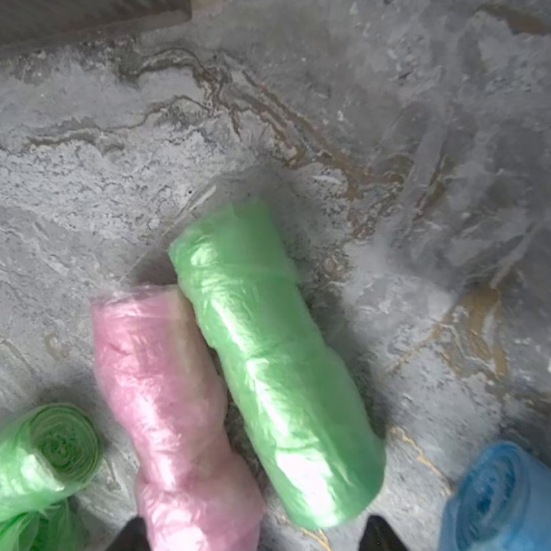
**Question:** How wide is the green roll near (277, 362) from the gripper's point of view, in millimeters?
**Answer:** approx. 35 mm

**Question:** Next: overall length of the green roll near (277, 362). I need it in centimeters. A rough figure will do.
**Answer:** approx. 10 cm

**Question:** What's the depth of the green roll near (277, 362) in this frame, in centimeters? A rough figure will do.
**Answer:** approx. 14 cm

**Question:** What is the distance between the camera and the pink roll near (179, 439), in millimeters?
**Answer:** approx. 156 mm

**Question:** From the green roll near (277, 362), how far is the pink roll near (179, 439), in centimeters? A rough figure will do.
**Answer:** approx. 5 cm

